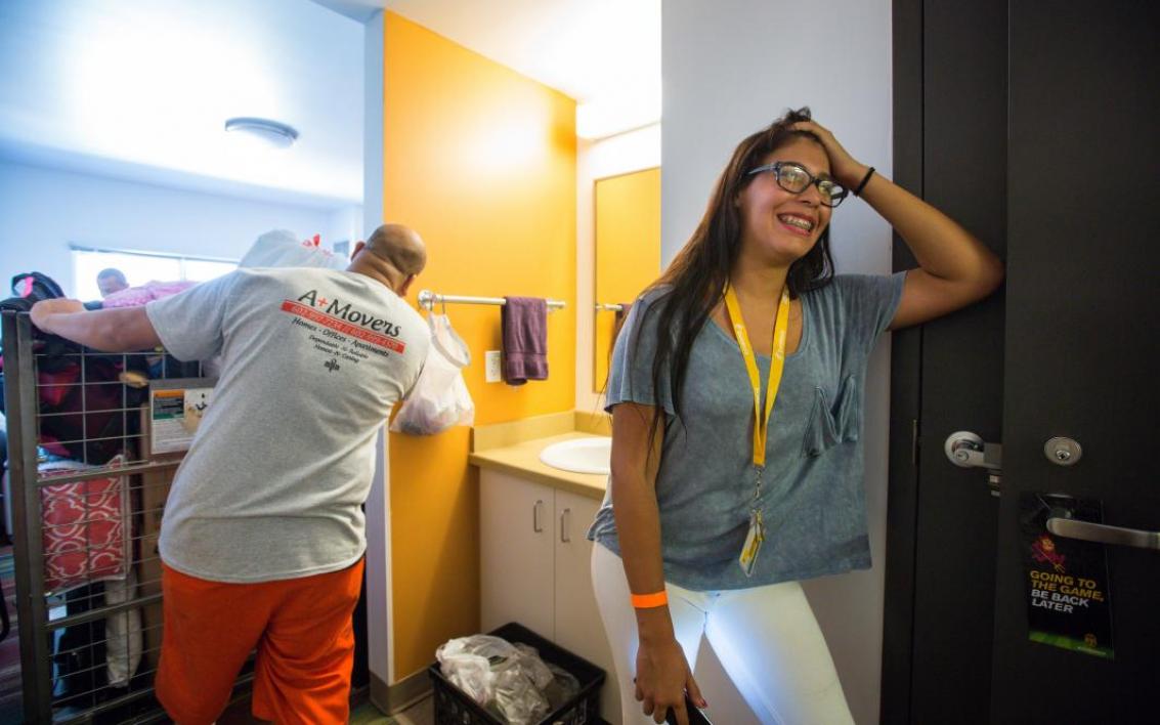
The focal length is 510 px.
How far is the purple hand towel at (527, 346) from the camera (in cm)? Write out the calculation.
Edge pixels: (520, 296), (521, 384)
Actual size ≈ 35.7 cm
Size in the image = √((521 − 520)² + (384 − 296)²) = 88 px
Depth = focal length × actual size ÷ size in the image = 510 × 35.7 ÷ 88 = 206.9 cm
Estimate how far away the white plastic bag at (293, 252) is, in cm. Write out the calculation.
Edge pixels: (240, 259), (348, 261)
Actual size ≈ 31.0 cm
Size in the image = √((348 − 240)² + (261 − 259)²) = 108 px
Depth = focal length × actual size ÷ size in the image = 510 × 31.0 ÷ 108 = 146.4 cm
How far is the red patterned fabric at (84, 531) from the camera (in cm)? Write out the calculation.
Edge pixels: (74, 462), (74, 588)
Actual size ≈ 33.4 cm
Size in the image = 588 − 462 = 126 px
Depth = focal length × actual size ÷ size in the image = 510 × 33.4 ÷ 126 = 135.2 cm
